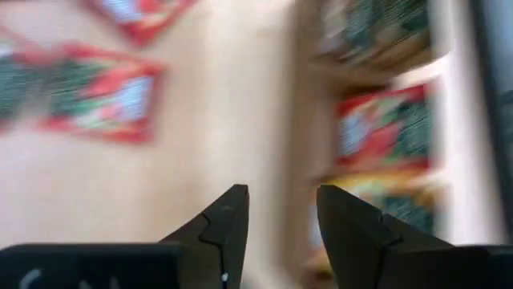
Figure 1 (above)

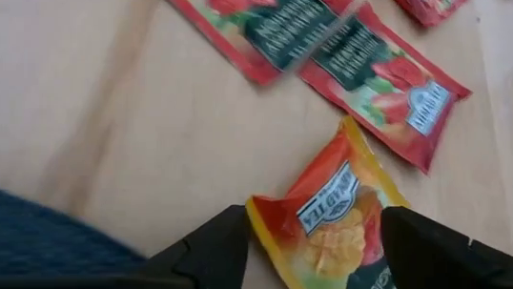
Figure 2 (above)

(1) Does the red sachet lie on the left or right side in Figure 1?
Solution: left
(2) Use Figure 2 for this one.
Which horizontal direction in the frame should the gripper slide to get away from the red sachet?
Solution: left
